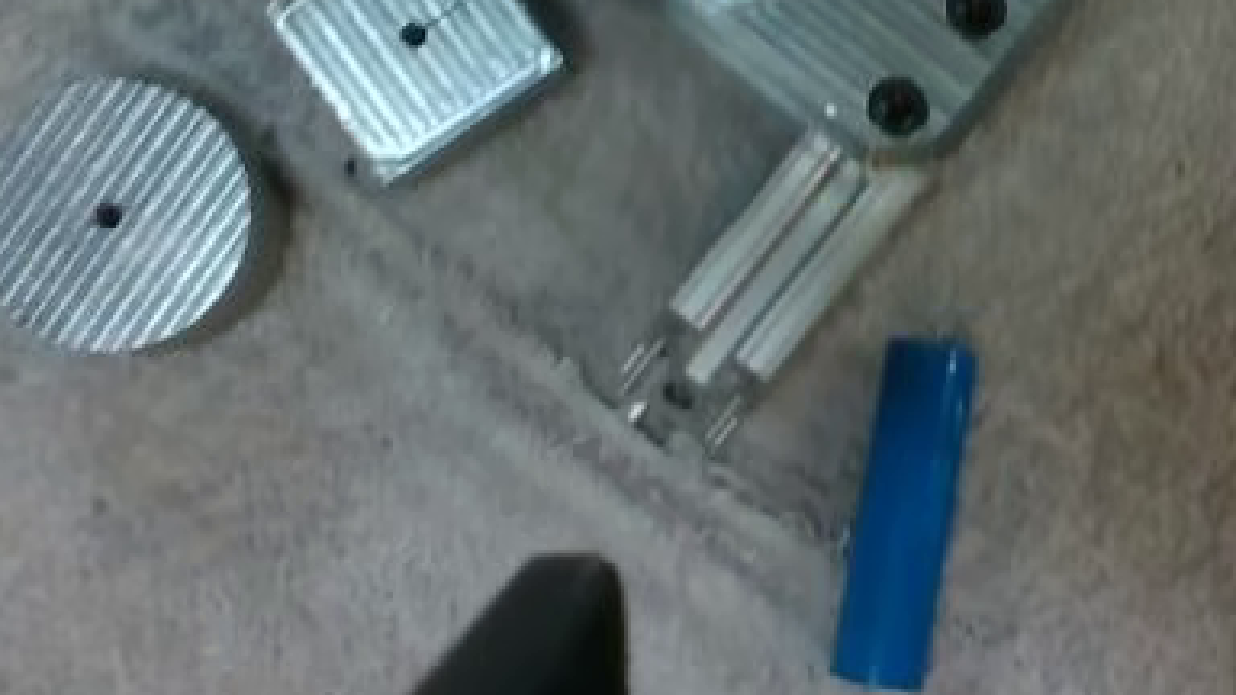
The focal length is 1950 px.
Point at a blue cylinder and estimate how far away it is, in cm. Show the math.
Position in the image: (928, 374)
Endpoints: (875, 687), (934, 342)
Size in pixels = √((934 − 875)² + (687 − 342)²) = 350 px
Real size ≈ 6.4 cm
Distance from the camera = focal length × real size / size in pixels = 1950 × 6.4 / 350 = 35.7 cm
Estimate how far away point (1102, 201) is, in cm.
38.9
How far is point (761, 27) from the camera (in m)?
0.33
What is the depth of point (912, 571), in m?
0.36
